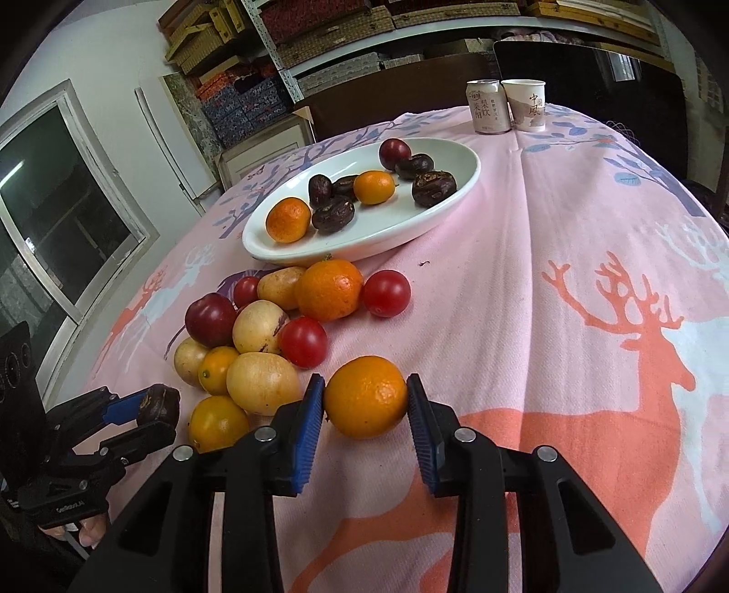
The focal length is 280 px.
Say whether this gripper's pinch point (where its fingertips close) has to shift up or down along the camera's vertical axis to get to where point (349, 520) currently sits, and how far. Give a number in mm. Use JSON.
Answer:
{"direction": "down", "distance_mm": 56}

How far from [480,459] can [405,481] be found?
0.171 ft

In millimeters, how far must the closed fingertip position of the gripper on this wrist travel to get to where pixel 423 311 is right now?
65

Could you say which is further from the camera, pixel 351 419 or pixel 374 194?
pixel 374 194

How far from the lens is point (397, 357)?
15.4 centimetres

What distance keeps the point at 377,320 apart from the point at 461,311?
0.053 meters

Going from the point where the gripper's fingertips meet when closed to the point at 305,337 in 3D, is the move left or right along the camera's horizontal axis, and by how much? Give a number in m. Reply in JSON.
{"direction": "left", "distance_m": 0.037}

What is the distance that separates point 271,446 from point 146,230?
1.548 meters

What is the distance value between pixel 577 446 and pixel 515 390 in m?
0.042

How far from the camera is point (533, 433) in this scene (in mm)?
97

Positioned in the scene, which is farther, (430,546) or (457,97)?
(457,97)

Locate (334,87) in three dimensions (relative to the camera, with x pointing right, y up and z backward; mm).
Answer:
(-145, 996, -957)

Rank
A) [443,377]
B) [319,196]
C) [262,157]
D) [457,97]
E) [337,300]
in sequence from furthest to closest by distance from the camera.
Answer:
1. [262,157]
2. [457,97]
3. [319,196]
4. [337,300]
5. [443,377]

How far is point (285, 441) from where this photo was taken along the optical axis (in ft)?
0.251

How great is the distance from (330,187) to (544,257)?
0.732 feet

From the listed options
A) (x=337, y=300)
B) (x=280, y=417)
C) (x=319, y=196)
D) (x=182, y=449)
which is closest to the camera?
(x=182, y=449)

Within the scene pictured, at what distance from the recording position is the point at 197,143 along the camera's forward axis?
1190mm

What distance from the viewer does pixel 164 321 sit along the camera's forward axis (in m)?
0.298

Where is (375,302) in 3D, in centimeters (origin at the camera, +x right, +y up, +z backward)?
(0.5, 0.5, -16.7)

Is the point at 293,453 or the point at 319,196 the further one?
the point at 319,196

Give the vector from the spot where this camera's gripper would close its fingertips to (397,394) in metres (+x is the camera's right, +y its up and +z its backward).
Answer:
(0.011, 0.004, 0.023)

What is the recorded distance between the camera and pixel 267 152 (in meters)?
1.196

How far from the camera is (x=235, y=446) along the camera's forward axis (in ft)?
0.228

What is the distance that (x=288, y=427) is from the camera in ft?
0.274

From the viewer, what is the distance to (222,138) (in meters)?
1.303

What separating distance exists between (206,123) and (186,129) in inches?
6.18

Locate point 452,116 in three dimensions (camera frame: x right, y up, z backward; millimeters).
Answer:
(176, 401, -457)
